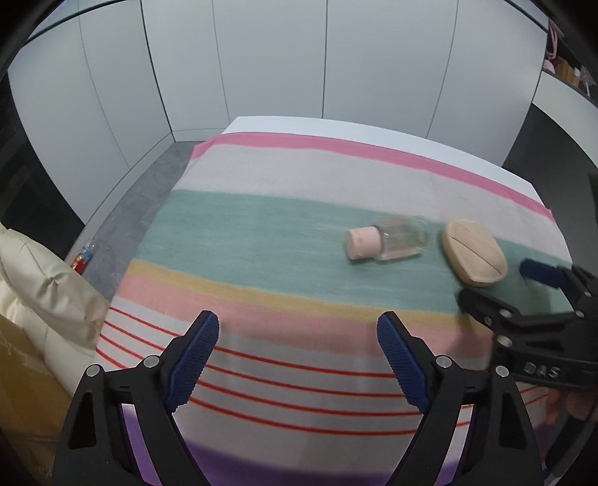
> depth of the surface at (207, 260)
About 0.155m
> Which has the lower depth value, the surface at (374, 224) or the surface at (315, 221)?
The surface at (374, 224)
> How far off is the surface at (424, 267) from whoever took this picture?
About 0.151m
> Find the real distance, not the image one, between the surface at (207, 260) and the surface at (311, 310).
About 0.080m
